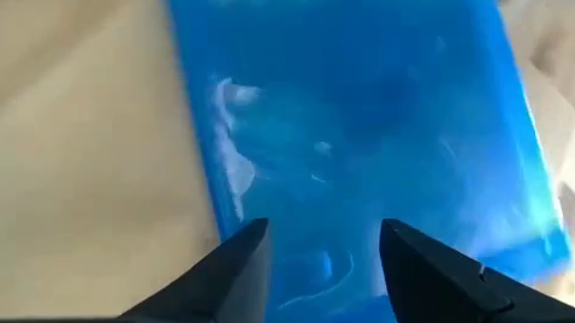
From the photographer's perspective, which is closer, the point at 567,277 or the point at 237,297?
the point at 237,297

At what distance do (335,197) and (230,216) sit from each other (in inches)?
1.30

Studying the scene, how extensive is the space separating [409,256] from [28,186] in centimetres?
8.8

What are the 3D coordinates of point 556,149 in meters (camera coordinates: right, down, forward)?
(0.112, -0.005, 0.161)

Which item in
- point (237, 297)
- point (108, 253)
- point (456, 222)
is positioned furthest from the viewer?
point (456, 222)

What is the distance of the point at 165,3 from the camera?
10.9cm

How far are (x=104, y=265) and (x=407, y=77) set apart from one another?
110 millimetres

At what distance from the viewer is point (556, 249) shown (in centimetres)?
15.3

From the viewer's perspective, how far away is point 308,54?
0.406 feet

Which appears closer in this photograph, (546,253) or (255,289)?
(255,289)

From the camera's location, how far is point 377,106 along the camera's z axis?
12.9 centimetres

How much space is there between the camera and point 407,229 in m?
0.10

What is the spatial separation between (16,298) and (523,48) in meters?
0.19

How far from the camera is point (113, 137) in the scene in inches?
3.87

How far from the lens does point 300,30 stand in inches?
4.88

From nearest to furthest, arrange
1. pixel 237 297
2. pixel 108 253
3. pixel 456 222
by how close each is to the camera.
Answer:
pixel 237 297
pixel 108 253
pixel 456 222

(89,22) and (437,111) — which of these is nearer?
(89,22)

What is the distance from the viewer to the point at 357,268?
11.7cm

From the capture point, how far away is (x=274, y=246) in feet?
0.36

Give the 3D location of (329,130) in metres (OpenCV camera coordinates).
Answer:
(0.013, -0.010, 0.122)

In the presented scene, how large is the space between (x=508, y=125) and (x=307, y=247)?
0.10m

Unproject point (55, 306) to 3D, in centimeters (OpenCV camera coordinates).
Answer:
(-5.3, 3.3, 8.8)

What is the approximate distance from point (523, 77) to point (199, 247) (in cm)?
14.4
